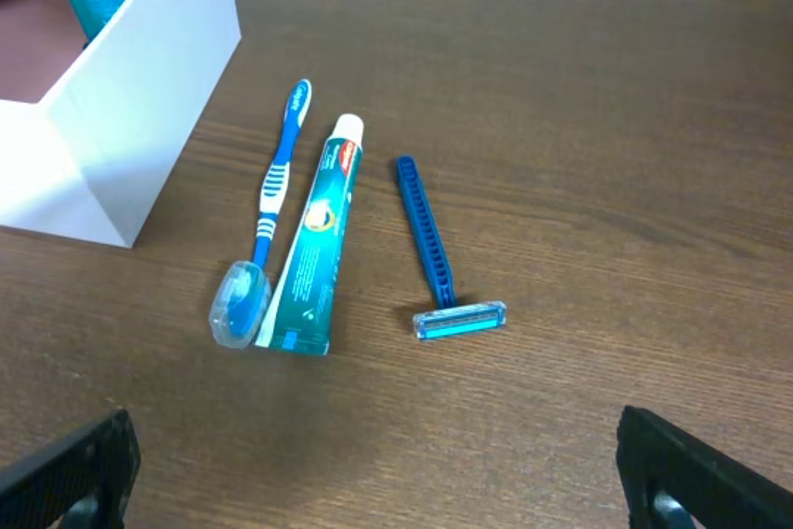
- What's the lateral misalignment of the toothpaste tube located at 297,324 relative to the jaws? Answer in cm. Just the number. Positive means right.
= -3.2
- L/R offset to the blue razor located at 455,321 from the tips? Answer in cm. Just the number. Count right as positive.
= 4.1
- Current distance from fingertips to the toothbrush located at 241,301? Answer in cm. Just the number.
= 13.1
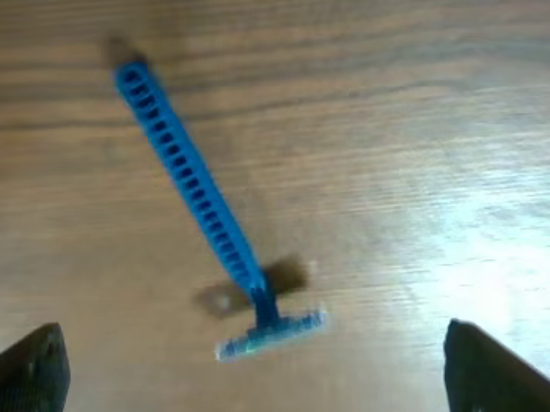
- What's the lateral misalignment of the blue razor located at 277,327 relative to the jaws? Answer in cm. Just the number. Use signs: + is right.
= 1.2
